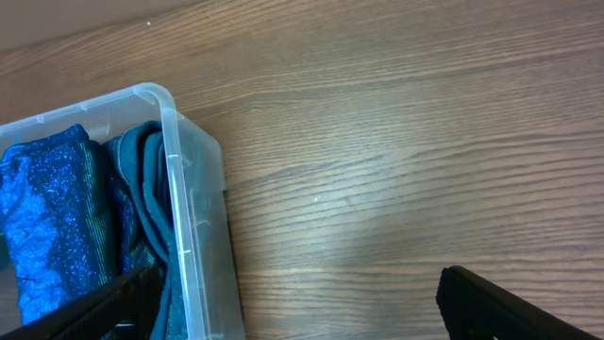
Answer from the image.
What depth does the camera see the sparkly cloth at (x=47, y=217) at? Report lengths in inches. Number only.
Answer:
10.7
Tell me whether the sparkly cloth at (x=47, y=217) sits left of the fingers.
Answer:
Yes
